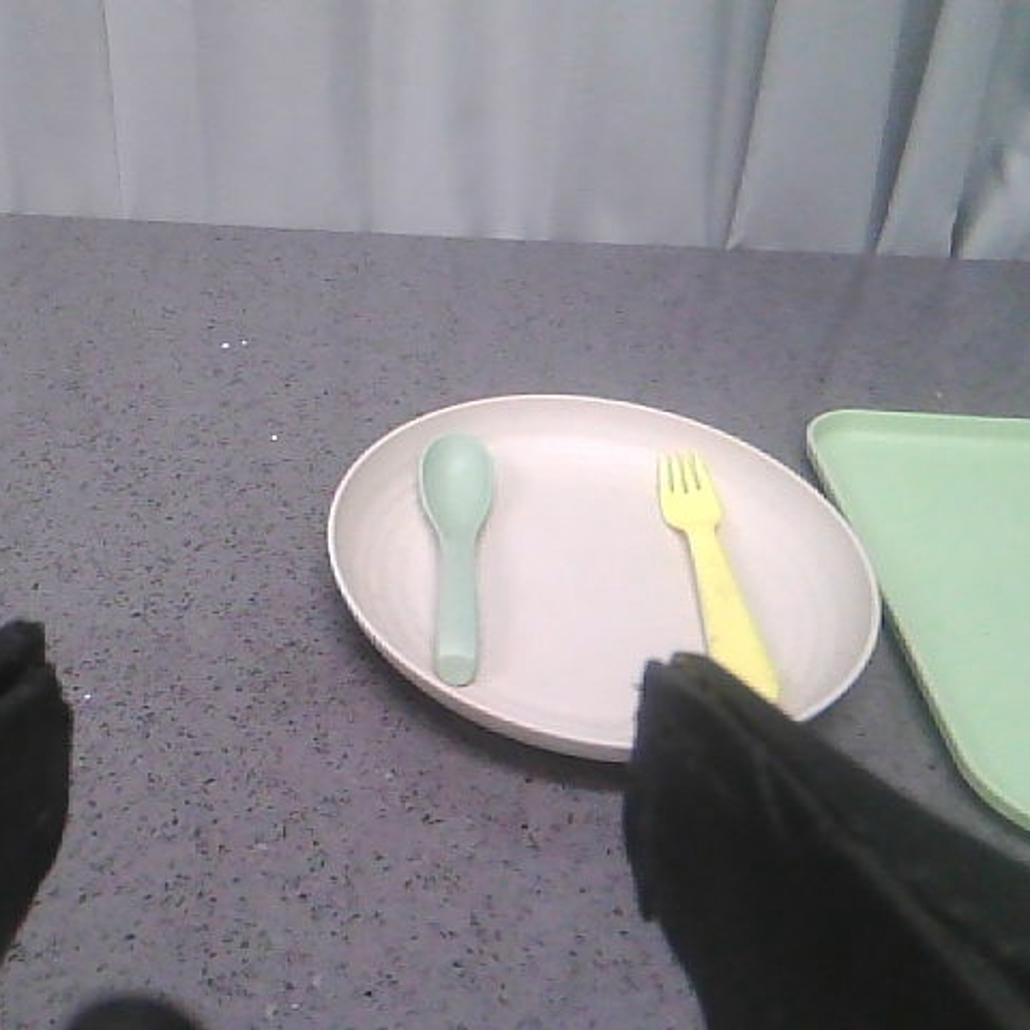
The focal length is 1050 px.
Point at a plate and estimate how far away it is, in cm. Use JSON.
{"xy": [589, 595], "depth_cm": 45.5}
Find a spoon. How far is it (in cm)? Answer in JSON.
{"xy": [453, 473], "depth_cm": 49.4}
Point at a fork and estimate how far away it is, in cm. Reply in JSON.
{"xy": [687, 498], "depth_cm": 49.8}
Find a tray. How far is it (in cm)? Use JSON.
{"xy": [945, 494], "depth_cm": 51.9}
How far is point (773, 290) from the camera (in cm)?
71.2
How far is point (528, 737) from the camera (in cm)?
36.7
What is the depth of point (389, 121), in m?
0.731
